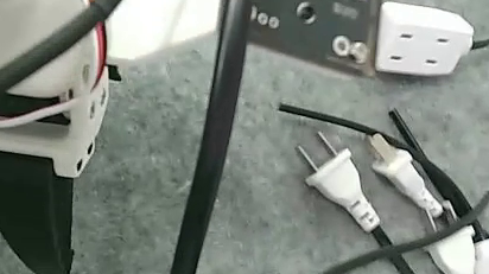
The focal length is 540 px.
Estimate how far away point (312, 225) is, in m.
0.253
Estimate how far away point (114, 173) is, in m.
0.232
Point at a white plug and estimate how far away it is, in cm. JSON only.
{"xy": [424, 42], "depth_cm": 26.0}
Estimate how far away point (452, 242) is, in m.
0.256
